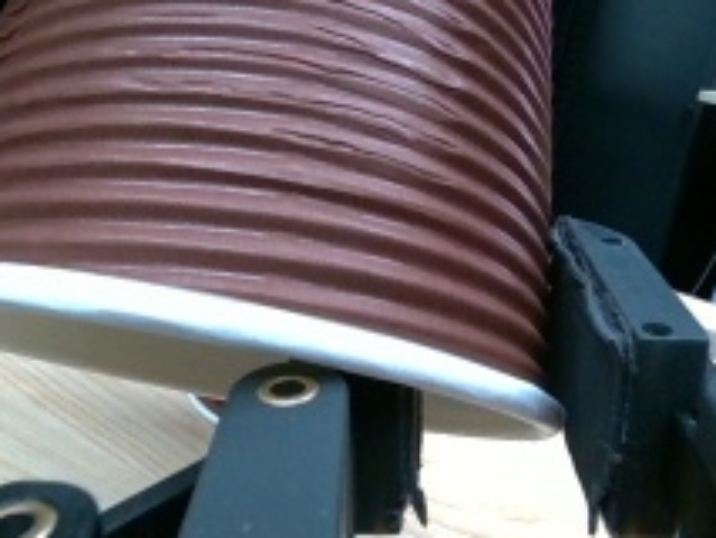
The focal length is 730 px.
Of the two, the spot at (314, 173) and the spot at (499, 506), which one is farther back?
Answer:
The spot at (499, 506).
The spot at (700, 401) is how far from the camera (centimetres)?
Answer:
7.0 cm.
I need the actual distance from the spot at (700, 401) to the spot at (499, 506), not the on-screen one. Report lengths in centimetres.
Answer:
22.6 cm.
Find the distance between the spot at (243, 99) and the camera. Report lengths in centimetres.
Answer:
7.6 cm.
